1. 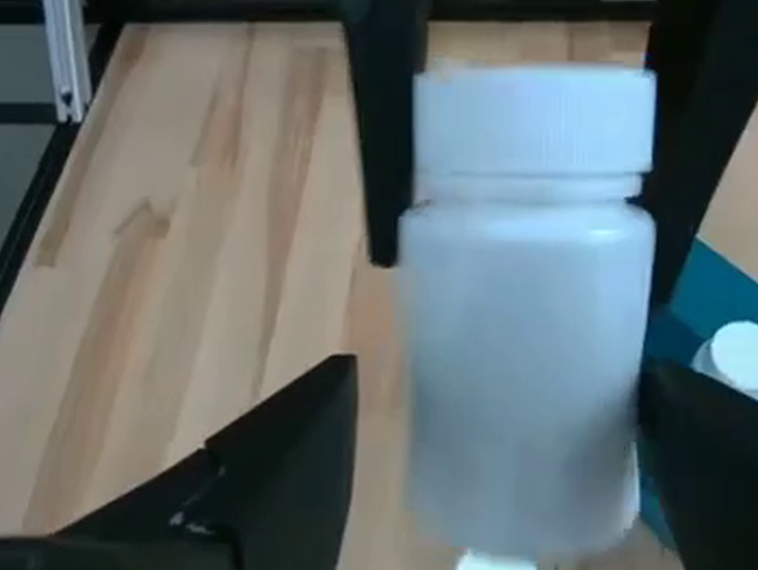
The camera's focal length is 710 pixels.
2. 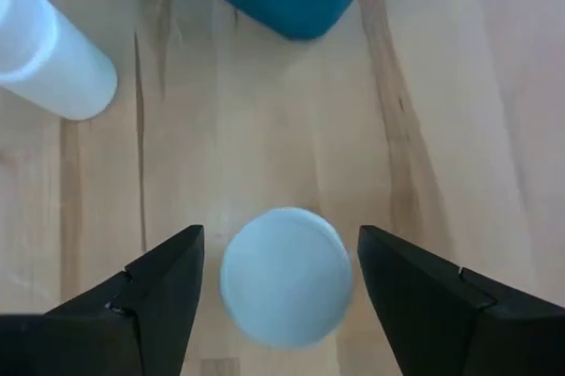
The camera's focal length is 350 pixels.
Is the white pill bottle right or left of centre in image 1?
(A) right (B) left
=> A
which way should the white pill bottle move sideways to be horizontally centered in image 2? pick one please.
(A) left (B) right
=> B
